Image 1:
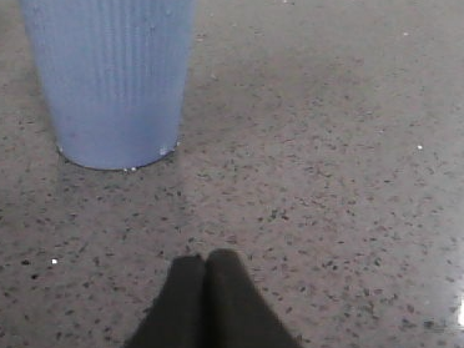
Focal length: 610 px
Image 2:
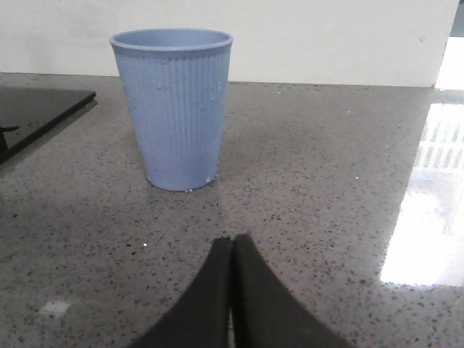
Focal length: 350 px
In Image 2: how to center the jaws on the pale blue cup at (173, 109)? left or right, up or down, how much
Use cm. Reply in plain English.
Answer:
Shift it 3.9 cm left and 2.5 cm up.
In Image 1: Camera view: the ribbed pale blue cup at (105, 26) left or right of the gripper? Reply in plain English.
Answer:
It's left for the ribbed pale blue cup at (105, 26).
